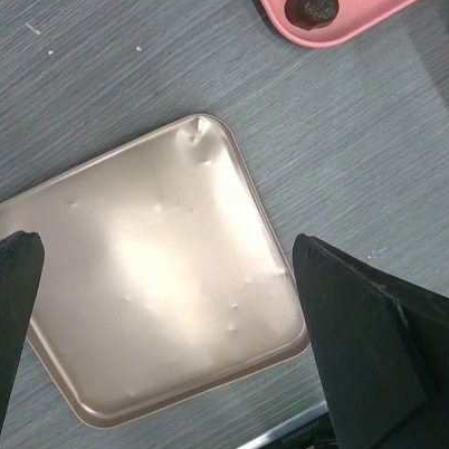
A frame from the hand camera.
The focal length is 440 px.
forward fingertip travel left to the dark round fluted chocolate at <313, 2>:
16.2 cm
L/R of the dark round fluted chocolate at <313, 2> w.r.t. gripper:
right
